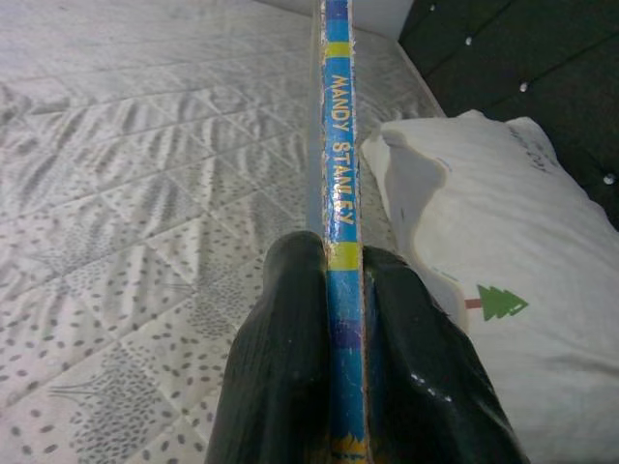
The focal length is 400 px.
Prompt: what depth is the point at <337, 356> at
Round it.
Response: 0.07 m.

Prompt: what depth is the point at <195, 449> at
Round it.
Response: 0.34 m.

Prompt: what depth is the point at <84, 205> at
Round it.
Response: 0.48 m.

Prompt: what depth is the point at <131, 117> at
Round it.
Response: 0.63 m.

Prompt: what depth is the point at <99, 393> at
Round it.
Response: 0.35 m.

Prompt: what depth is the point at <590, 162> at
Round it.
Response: 0.63 m.

